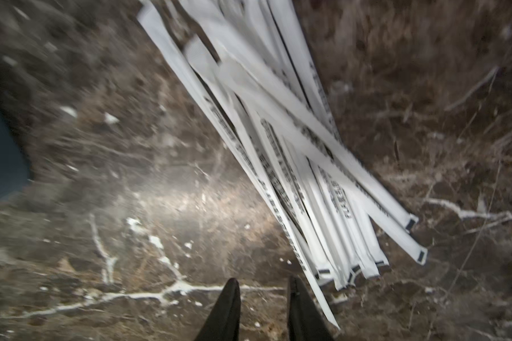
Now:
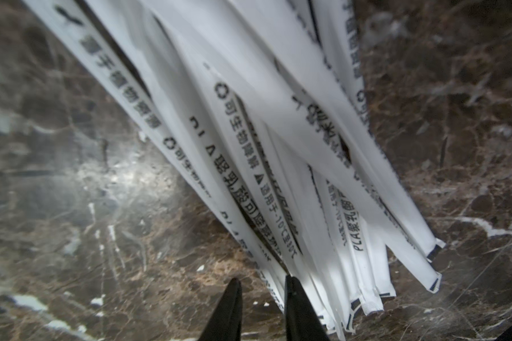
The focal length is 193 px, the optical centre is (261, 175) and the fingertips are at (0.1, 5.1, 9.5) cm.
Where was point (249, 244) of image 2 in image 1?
[279, 211]
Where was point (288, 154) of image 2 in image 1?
[294, 150]
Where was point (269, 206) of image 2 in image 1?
[286, 179]
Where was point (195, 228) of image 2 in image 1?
[246, 198]
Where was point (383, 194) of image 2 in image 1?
[357, 176]
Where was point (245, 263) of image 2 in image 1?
[274, 225]
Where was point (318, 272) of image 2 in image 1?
[322, 232]
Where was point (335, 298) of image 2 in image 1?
[338, 258]
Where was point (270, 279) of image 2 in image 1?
[292, 238]
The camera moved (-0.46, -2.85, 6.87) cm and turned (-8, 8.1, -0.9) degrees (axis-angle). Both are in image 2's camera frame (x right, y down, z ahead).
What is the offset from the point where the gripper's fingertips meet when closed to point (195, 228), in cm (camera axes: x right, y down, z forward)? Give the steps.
In image 1: (246, 198)
Lens distortion: small
Without the rotation = (246, 198) rotated by (8, -8.1, 0.9) degrees = (218, 171)
Shift in y = 171 - 228 = -57 px
Pixels from centre = 171 - 175 = -4 px
Depth = (focal length * move down - pixels from centre * move ahead) / shift = (193 * (-2.85) - (-4) * 6.87) / (-57) = (-550.05 - (-27.48)) / (-57) = -522.57 / (-57) = 9.2 cm
Right of the camera = (x - centre x) * depth / focal length = (195 - 261) * 9.2 / 193 = -3.1 cm
Down from the camera = (y - centre y) * depth / focal length = (228 - 175) * 9.2 / 193 = 2.5 cm
From the fingertips = (right, down, depth) - fingertips = (-3.1, 2.5, 9.2) - (0.1, 5.1, 9.5) = (-3.2, -2.6, -0.3) cm
Between the fingers? no
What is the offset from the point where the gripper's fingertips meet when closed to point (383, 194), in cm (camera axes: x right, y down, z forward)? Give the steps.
In image 1: (357, 176)
Lens distortion: small
Without the rotation = (357, 176) rotated by (8, -8.1, 0.9) degrees = (326, 151)
Shift in x = 326 - 383 = -57 px
Pixels from centre = 326 - 261 = 65 px
Depth = (focal length * move right - pixels from centre * move ahead) / shift = (193 * (-0.46) - 65 * 6.87) / (-57) = (-88.78 - 446.55) / (-57) = -535.33 / (-57) = 9.4 cm
Right of the camera = (x - centre x) * depth / focal length = (383 - 261) * 9.4 / 193 = 5.9 cm
Down from the camera = (y - centre y) * depth / focal length = (194 - 175) * 9.4 / 193 = 0.9 cm
From the fingertips = (right, down, depth) - fingertips = (5.9, 0.9, 9.4) - (0.1, 5.1, 9.5) = (5.8, -4.2, -0.1) cm
Between the fingers? no
